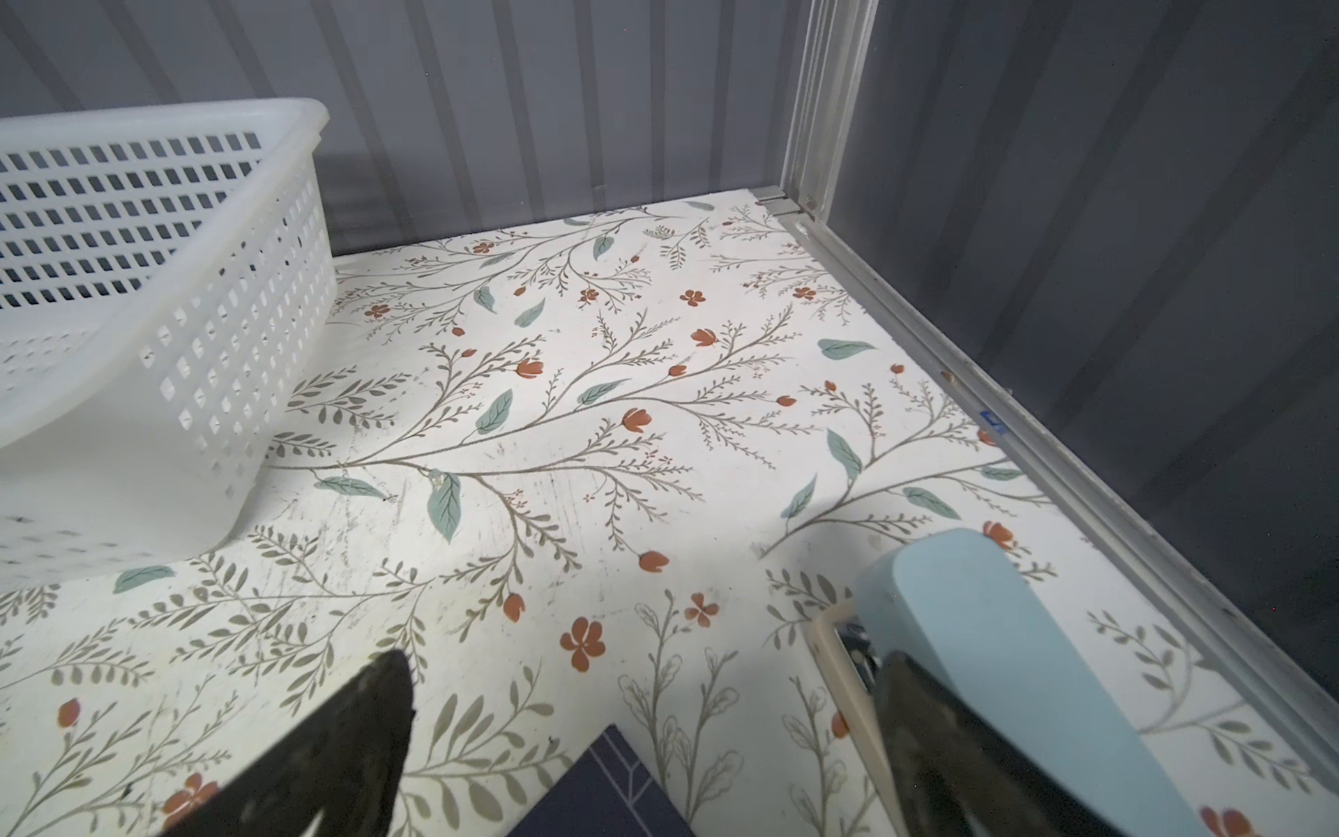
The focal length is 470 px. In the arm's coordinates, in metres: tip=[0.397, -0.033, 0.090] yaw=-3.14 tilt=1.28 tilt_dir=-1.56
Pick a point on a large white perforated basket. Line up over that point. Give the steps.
Large white perforated basket: pixel (218, 304)
Where the gripper would land: (655, 766)
Error right in the image ≈ -0.168 m
Error up in the image ≈ 0.121 m
Image right, in the arm's axes = (cos(yaw), sin(yaw)) = (cos(-3.14), sin(-3.14)) = (-1.000, -0.002)
Image up, in the arm's axes = (-sin(yaw), cos(yaw)) = (0.002, -1.000)
Move = error right × image right + error up × image up = -0.168 × (-1.000, -0.002) + 0.121 × (0.002, -1.000) = (0.168, -0.121) m
New position = tip + move = (0.397, -0.033) + (0.168, -0.121) = (0.565, -0.154) m
Length of the move = √(0.168² + (-0.121)²) = 0.207 m
Lined up before moving (within 0.02 m)? 0.207 ≥ 0.02, so no
